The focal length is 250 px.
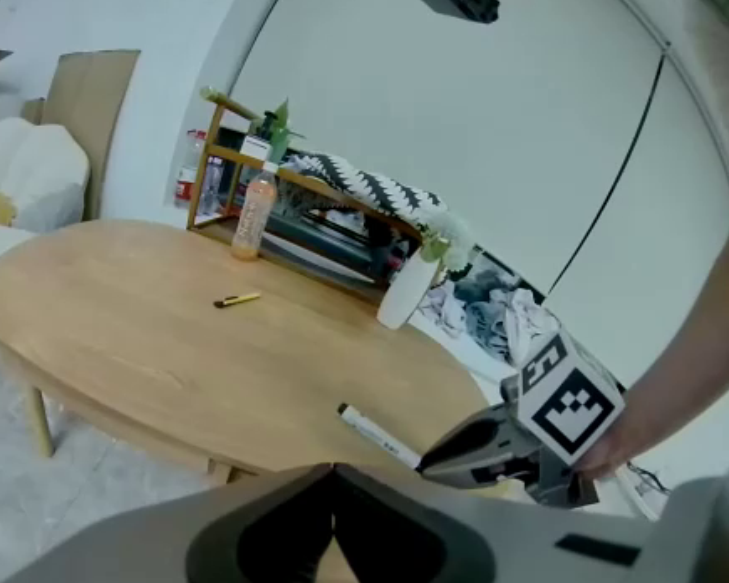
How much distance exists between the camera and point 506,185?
1.084 meters

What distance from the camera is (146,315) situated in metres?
0.266

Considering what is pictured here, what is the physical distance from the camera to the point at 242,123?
0.955 metres

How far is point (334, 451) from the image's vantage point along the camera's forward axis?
0.236m

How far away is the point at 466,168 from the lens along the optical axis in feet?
3.475

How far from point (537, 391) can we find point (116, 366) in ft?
1.297

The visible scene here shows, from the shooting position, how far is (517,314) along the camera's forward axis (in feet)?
3.848

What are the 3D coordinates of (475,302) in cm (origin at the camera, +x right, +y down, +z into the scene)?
(60.2, 4.6, 135.2)

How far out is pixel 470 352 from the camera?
1.093 m

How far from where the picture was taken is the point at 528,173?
106.5 centimetres

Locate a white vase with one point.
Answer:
(403, 287)

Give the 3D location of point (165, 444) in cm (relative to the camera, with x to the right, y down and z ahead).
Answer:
(-18.5, 13.6, 16.4)

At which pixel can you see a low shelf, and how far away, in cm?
[317,233], 125.5 cm

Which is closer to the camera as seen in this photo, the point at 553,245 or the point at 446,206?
the point at 446,206

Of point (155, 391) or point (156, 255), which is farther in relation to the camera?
point (156, 255)

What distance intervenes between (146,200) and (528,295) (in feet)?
5.949

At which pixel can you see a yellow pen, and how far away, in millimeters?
(238, 300), 396 millimeters

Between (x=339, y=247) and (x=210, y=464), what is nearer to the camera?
(x=210, y=464)

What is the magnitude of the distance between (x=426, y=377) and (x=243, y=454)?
1.245ft

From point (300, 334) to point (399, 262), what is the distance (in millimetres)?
746

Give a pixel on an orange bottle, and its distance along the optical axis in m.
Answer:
(248, 216), 0.520 m
